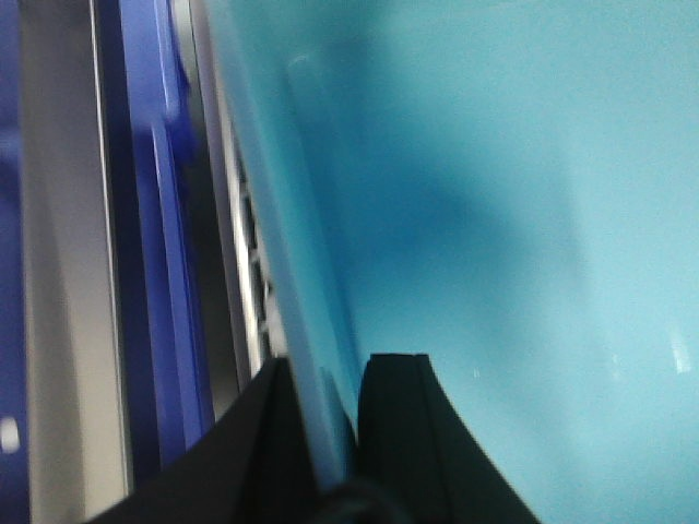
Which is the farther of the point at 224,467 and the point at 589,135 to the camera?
the point at 589,135

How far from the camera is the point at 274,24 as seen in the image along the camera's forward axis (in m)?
0.20

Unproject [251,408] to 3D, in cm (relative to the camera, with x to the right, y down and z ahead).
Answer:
(-1.4, 2.8, 8.8)

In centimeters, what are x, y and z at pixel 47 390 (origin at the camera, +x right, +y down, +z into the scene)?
(-11.6, 6.1, 21.7)

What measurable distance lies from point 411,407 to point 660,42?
0.18m

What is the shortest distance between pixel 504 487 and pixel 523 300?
0.13 m

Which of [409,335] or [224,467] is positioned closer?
[224,467]

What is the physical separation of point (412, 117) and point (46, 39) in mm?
180

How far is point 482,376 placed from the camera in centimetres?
19.6

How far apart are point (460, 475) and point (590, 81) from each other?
0.17 meters

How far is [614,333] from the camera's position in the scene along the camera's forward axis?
0.639 feet

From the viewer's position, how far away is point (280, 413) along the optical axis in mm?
89

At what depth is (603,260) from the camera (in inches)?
7.73

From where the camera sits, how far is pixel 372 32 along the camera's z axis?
20.4 centimetres

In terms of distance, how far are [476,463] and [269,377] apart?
0.04m

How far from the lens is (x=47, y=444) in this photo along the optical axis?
0.689 feet

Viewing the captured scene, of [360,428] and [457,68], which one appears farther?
[457,68]

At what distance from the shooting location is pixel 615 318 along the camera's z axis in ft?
0.64

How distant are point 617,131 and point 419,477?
0.17 meters

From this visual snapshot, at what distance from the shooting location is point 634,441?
0.631 ft

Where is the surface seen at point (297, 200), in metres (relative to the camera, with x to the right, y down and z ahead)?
(-0.014, -0.014, 0.198)
